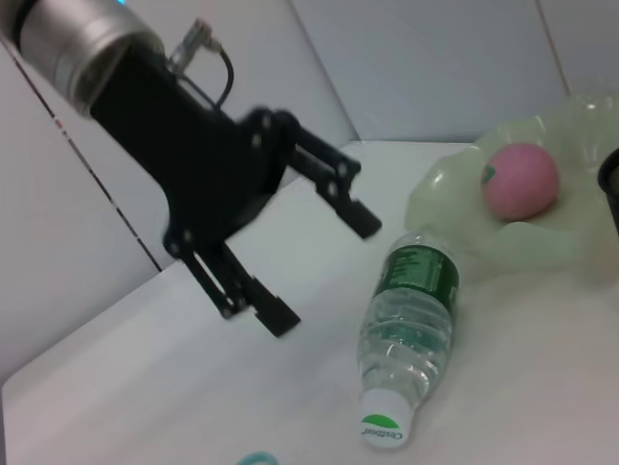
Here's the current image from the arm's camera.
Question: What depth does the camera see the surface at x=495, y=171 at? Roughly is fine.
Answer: Around 53 centimeters.

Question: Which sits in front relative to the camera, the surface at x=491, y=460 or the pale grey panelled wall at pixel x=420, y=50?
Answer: The surface at x=491, y=460.

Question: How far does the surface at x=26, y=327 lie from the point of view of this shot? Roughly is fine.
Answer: Around 84 centimeters.

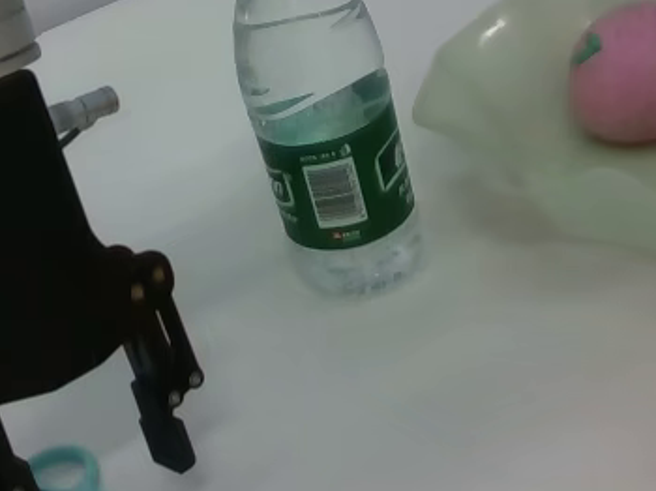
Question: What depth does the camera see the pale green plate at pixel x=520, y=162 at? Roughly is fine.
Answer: Around 54 centimeters.

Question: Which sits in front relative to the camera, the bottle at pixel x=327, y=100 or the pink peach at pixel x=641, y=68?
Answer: The bottle.

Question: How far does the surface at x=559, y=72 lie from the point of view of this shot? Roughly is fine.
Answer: Around 57 centimeters.

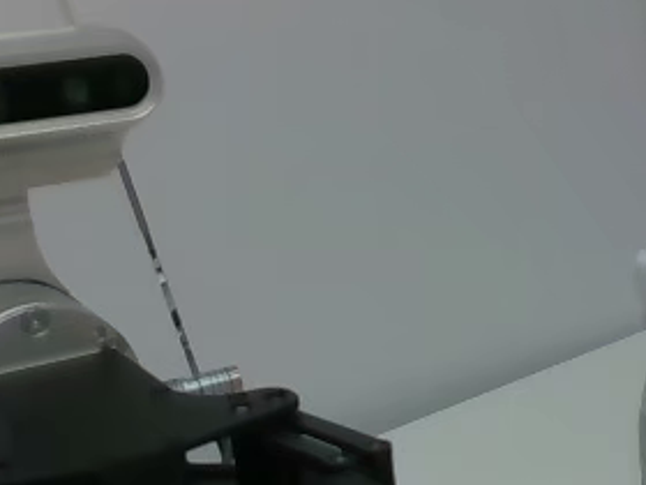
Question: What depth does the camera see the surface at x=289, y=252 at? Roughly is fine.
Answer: Around 88 centimeters.

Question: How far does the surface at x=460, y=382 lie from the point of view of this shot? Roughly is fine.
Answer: Around 91 centimeters.

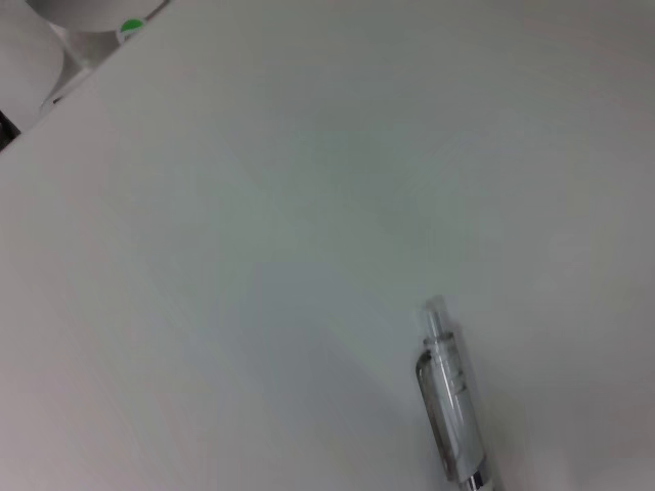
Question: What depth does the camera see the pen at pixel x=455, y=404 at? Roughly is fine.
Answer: Around 21 centimeters.

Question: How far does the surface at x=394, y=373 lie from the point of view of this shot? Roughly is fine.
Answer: Around 22 centimeters.

